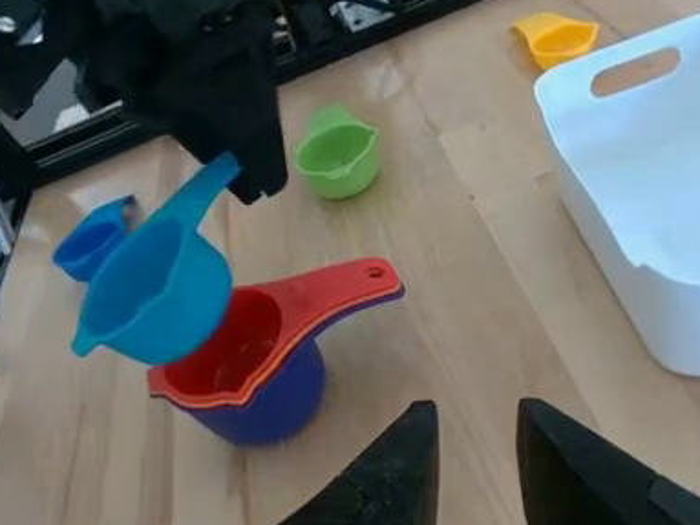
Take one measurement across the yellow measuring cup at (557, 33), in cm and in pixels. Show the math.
True span ≈ 5.1 cm
Edge pixels: (529, 45), (587, 22)
Span in the image = sqrt((587 - 529)^2 + (45 - 22)^2) = 62 px
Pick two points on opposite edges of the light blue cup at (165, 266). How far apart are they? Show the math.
True span ≈ 5.8 cm
Edge pixels: (132, 233), (220, 321)
Span in the image = sqrt((220 - 132)^2 + (321 - 233)^2) = 124 px
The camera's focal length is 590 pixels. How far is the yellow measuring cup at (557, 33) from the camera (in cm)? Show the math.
Distance = focal length * true span / span in the image = 590 * 5.1 / 62 = 48.5 cm
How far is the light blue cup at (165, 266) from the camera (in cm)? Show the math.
Distance = focal length * true span / span in the image = 590 * 5.8 / 124 = 27.6 cm
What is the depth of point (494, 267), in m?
0.373
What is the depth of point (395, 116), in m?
0.522
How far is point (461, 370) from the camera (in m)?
0.331
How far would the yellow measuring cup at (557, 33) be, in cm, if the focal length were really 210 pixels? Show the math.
Distance = focal length * true span / span in the image = 210 * 5.1 / 62 = 17.3 cm
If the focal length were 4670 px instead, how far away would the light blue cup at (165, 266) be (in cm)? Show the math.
Distance = focal length * true span / span in the image = 4670 * 5.8 / 124 = 218.4 cm
